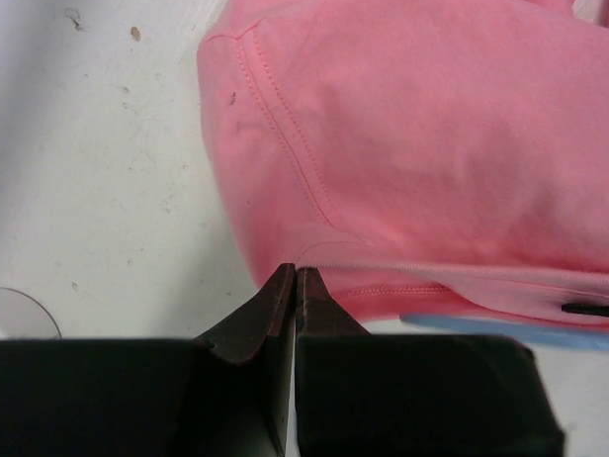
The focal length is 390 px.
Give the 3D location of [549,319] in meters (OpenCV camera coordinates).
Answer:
(0.114, 0.042, 0.176)

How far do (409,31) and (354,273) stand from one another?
0.10m

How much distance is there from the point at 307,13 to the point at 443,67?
58 mm

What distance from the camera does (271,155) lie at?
0.563ft

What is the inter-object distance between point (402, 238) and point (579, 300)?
8.1 cm

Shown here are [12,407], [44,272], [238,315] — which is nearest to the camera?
[12,407]

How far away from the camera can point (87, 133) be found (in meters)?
0.18

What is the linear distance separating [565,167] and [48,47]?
22.6cm

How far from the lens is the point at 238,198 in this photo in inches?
7.00

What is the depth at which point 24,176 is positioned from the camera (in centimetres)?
18.9

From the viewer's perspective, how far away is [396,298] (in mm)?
175

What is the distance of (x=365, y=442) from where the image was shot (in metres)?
0.03

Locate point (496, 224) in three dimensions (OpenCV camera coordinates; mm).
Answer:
(81, -2, 160)

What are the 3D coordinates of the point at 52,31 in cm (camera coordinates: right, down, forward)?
(-11.1, -8.7, 17.1)

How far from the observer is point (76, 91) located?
0.581 feet

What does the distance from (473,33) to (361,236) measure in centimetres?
9.3

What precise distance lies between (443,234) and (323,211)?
5.3 cm

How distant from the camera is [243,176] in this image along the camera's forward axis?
0.17 meters

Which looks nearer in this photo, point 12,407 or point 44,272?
point 12,407

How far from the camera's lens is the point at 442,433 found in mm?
29

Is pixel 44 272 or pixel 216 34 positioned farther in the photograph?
pixel 44 272

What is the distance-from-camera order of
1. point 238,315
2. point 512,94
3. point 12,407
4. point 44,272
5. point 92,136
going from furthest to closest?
1. point 44,272
2. point 92,136
3. point 512,94
4. point 238,315
5. point 12,407
